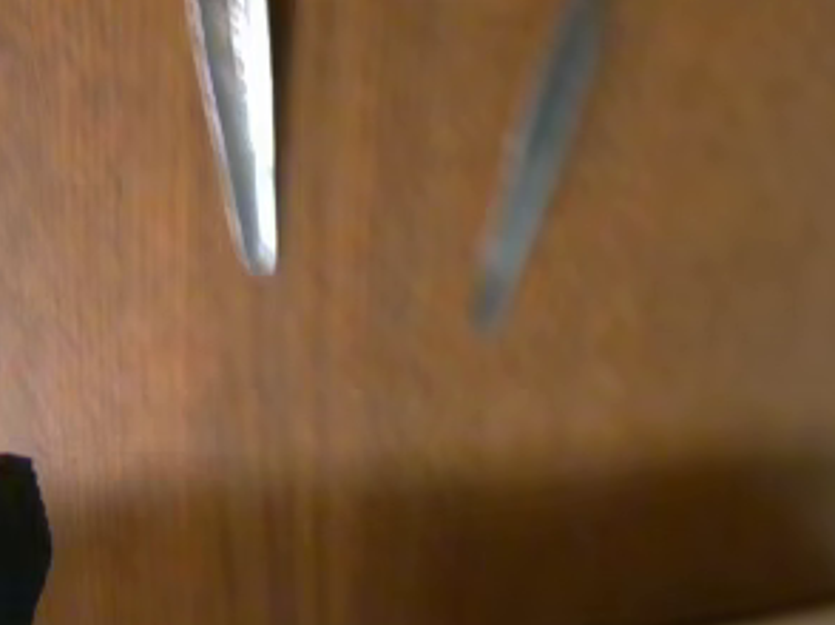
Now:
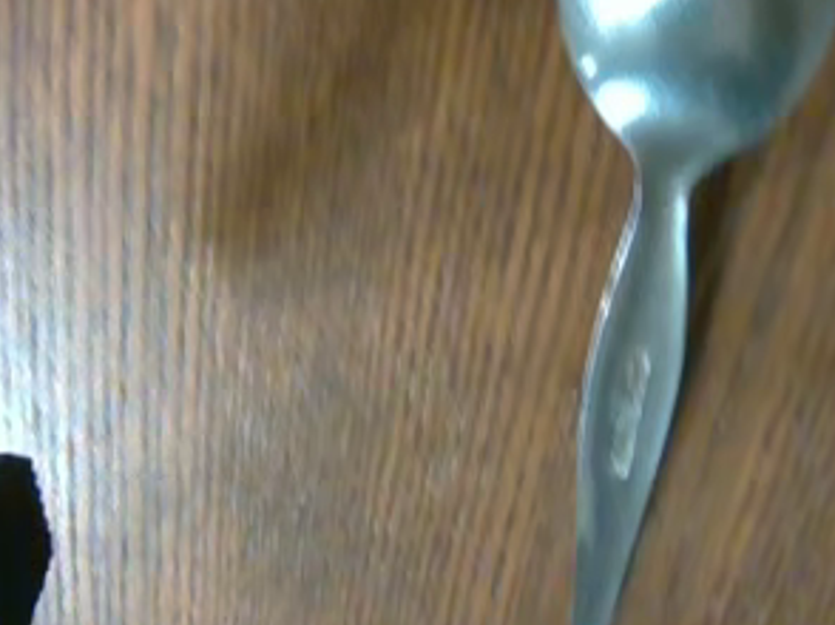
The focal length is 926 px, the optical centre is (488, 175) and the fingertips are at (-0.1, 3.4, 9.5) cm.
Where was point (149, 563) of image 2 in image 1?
out of view
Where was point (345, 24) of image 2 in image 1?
out of view
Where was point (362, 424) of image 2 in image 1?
[34, 79]
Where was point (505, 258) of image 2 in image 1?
out of view
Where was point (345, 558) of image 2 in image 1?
[42, 208]
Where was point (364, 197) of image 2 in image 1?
out of view
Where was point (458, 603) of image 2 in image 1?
[147, 241]
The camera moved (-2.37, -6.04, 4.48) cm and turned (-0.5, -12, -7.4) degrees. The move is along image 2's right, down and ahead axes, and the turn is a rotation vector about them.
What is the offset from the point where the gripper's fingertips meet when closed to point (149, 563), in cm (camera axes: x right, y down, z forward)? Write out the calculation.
In image 1: out of view, so can't triangulate
Depth ≈ 13.3 cm
Right of the camera = (x − centre x) × depth / focal length = (149 − 488) × 13.3 / 926 = -4.9 cm
Down from the camera = (y − centre y) × depth / focal length = (563 − 175) × 13.3 / 926 = 5.6 cm
From the fingertips = (right, down, depth) − fingertips = (-4.9, 5.6, 13.3) − (-0.1, 3.4, 9.5) = (-4.8, 2.2, 3.8) cm
Between the fingers? no
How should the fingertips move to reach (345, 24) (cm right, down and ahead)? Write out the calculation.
In image 1: out of view, so can't triangulate
Depth ≈ 10.4 cm
Right of the camera = (x − centre x) × depth / focal length = (345 − 488) × 10.4 / 926 = -1.6 cm
Down from the camera = (y − centre y) × depth / focal length = (24 − 175) × 10.4 / 926 = -1.7 cm
From the fingertips = (right, down, depth) − fingertips = (-1.6, -1.7, 10.4) − (-0.1, 3.4, 9.5) = (-1.5, -5.1, 0.9) cm
Between the fingers? no
